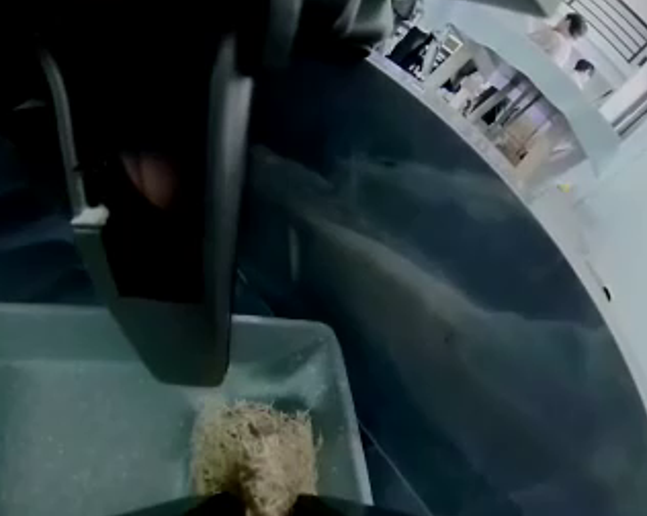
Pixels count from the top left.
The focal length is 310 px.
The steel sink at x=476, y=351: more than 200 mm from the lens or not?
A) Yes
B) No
B

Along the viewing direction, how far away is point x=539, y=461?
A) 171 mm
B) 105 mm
B

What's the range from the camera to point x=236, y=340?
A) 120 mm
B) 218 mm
A

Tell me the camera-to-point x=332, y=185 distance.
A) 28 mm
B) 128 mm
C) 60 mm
B

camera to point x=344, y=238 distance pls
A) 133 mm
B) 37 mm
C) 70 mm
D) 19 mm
A

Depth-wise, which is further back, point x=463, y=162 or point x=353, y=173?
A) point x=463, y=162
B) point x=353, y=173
B

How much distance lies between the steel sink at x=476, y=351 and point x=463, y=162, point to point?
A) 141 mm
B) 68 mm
B

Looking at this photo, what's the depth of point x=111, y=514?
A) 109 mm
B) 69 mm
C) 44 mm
B

